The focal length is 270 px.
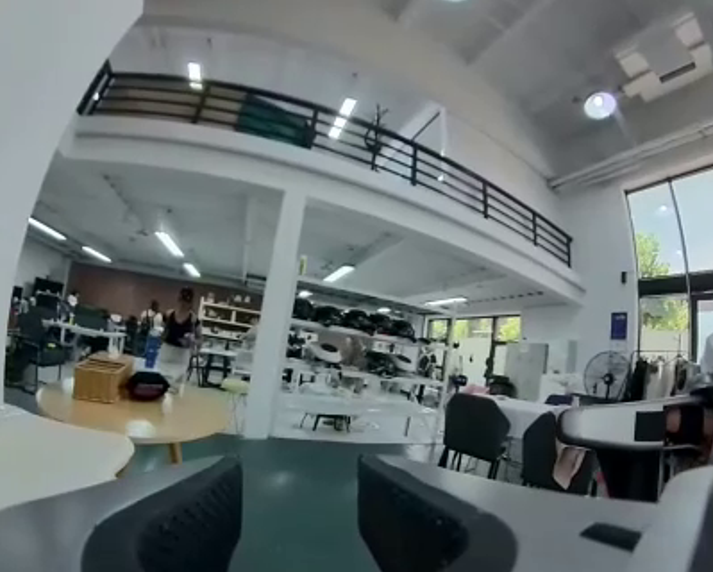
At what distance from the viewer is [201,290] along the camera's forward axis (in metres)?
4.721

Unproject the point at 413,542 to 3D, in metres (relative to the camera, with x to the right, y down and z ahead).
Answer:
(0.020, 0.070, 0.057)

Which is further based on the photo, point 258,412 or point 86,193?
point 86,193

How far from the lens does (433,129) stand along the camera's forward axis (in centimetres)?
433.2

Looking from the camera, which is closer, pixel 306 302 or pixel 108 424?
pixel 108 424

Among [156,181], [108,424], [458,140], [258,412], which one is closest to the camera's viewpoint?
[108,424]

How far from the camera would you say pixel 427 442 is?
3086 millimetres

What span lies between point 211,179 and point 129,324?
12.024ft

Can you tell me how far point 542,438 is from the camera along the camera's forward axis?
3.803 ft

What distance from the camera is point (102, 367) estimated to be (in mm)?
518

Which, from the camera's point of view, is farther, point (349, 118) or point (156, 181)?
point (349, 118)

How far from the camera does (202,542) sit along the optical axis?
0.047 m

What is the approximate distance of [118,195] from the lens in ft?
8.994

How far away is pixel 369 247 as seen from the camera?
429.8 cm

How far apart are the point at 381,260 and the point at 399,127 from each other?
226.6 cm

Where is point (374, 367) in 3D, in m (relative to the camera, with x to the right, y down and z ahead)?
(0.206, 0.857, 2.806)

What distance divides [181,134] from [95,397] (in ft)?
8.560

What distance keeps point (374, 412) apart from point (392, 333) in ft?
3.375

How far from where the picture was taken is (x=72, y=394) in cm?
42.8

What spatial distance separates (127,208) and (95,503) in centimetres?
460.9

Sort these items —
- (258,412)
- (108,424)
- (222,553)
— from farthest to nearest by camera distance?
(258,412) > (108,424) > (222,553)

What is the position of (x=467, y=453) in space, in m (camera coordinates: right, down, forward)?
(0.774, 1.063, 1.563)

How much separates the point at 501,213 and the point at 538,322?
8.509 feet
